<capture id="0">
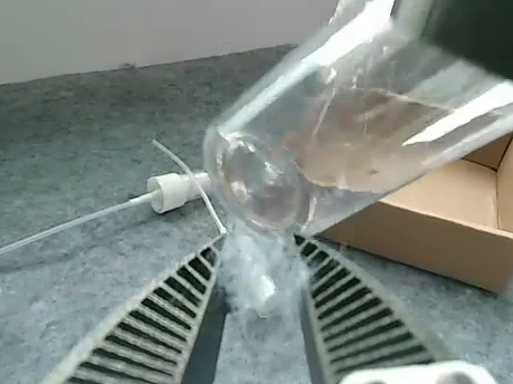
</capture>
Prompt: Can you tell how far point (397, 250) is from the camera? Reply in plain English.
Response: The camera is 304 mm from point (397, 250).

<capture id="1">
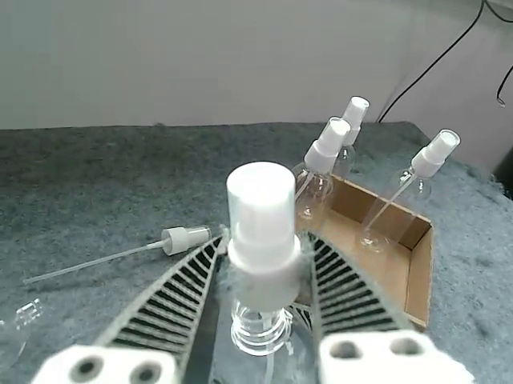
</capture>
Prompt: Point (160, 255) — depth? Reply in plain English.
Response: Close to 318 mm.

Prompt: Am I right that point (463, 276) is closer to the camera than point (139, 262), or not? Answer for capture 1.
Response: no

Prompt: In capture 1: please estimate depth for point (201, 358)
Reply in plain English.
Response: 88 mm or so.

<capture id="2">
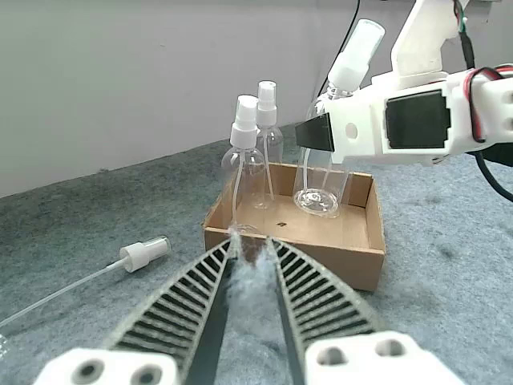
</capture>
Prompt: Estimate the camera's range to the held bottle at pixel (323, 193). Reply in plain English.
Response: The camera is 280 mm from the held bottle at pixel (323, 193).

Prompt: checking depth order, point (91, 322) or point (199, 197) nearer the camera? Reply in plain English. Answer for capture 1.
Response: The nearer one is point (91, 322).

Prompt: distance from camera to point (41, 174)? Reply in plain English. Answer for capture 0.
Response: The camera is 348 mm from point (41, 174).

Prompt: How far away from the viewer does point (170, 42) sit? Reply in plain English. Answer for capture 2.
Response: It's about 481 mm away.

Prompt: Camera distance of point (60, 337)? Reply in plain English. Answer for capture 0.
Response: Roughly 250 mm from the viewpoint.

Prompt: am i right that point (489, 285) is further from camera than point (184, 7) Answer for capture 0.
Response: no

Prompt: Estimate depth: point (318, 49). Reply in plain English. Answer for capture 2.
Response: The depth is 663 mm.

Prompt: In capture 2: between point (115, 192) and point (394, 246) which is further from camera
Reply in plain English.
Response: I'd go with point (115, 192).

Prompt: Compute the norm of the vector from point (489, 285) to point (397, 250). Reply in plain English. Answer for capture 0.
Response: 55 mm

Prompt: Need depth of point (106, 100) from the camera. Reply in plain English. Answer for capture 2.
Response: It's 457 mm away.

